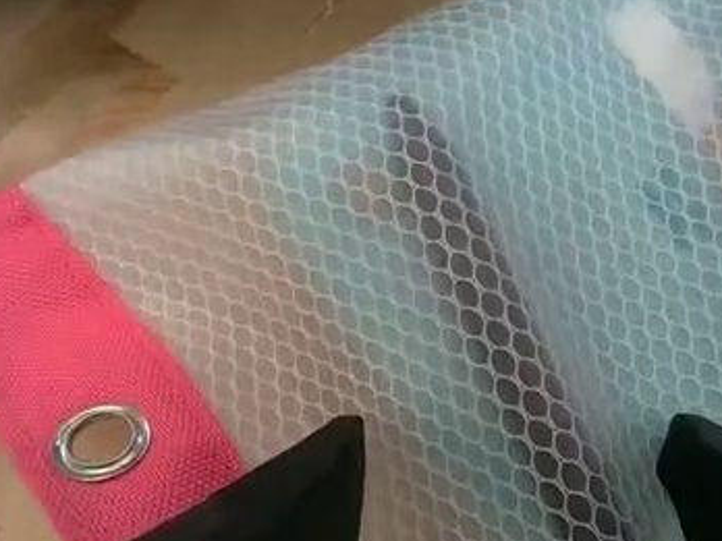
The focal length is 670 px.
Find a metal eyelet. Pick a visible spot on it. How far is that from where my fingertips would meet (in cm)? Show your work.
Where the fingertips would meet: at (506, 455), depth ~ 11.0 cm
Metal eyelet: at (102, 440), depth ~ 11.9 cm
Ahead = object depth - fingertip depth = 11.9 - 11.0 = 0.9 cm
Right of the fingertips ~ -7.1 cm
Down from the fingertips ~ -0.1 cm
Total distance = sqrt(ahead**2 + right**2 + down**2) = sqrt(0.9**2 + (-7.1)**2 + (-0.1)**2) = 7.2 cm
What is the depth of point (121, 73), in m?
0.171
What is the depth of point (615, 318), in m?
0.122
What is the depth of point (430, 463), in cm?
11.7
